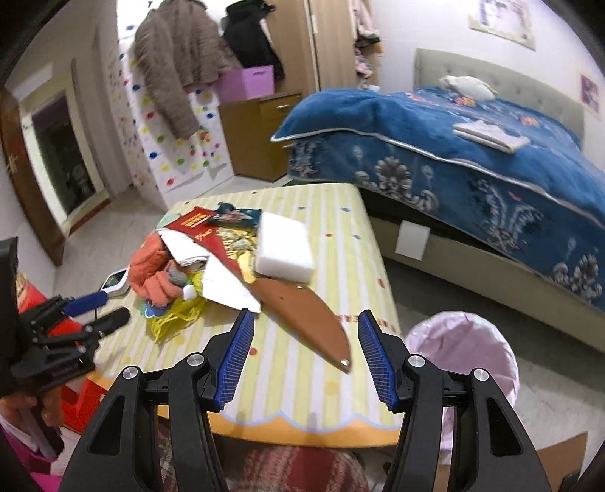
**Pixel (164, 321) and pixel (249, 180): which one is nearer to the camera?**
pixel (164, 321)

**Find the distance between pixel (337, 369) and the camera.**
21.0 cm

**Locate a white foam block and estimate the distance from the camera (centimetres). It may not be in the frame, in which case answer N/A.**
(284, 246), 28.7 cm

**Find the pink-lined bin. Give the pixel, then the depth in centimetres. It may not be in the frame, in which case answer N/A.**
(465, 347), 40.0 cm

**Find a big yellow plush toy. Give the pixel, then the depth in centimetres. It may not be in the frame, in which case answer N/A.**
N/A

**Locate a brown pointed sheath and estimate the distance from the camera (centimetres). It may not be in the frame, in which case answer N/A.**
(302, 307), 25.5 cm

**Depth estimate for the blue-covered bed @ (472, 151), please. It may not be in the frame, in which case answer N/A.**
34.9 cm

